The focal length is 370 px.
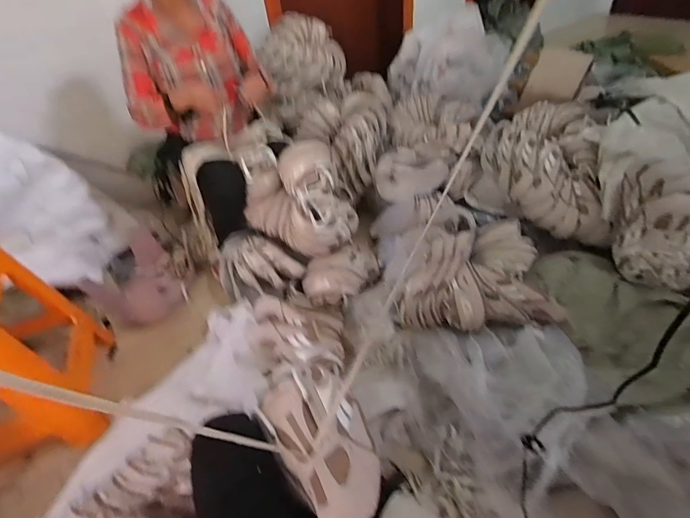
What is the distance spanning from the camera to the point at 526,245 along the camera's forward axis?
1039mm

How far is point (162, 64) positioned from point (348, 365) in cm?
100.3

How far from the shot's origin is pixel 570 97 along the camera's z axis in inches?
55.86

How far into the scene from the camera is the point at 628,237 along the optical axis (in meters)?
1.004

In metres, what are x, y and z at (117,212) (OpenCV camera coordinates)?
(-0.894, -0.182, 1.478)

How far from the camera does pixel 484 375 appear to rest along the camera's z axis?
86.5 cm

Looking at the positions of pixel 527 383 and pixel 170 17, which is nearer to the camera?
pixel 527 383

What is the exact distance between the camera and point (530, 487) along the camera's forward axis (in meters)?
0.750

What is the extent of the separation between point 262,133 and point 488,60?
1.148 m

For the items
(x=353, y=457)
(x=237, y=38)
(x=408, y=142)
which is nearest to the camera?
(x=353, y=457)

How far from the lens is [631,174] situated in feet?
3.343

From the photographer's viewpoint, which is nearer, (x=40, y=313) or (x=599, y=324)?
(x=599, y=324)

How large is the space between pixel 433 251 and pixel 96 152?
1536mm

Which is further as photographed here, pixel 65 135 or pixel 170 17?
pixel 65 135

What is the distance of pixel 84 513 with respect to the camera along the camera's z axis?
0.613 meters

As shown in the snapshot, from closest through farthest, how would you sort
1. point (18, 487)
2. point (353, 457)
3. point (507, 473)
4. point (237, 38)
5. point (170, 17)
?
point (353, 457)
point (507, 473)
point (18, 487)
point (170, 17)
point (237, 38)

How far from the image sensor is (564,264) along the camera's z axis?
42.65 inches

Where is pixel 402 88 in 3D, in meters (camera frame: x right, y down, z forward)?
(0.315, -0.931, 2.044)

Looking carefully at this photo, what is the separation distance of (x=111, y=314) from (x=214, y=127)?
0.675 m

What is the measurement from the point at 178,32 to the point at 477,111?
1185 millimetres

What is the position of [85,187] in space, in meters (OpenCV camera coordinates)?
(-0.952, -0.264, 1.378)

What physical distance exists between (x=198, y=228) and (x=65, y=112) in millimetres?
844

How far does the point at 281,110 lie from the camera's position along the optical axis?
1595 millimetres
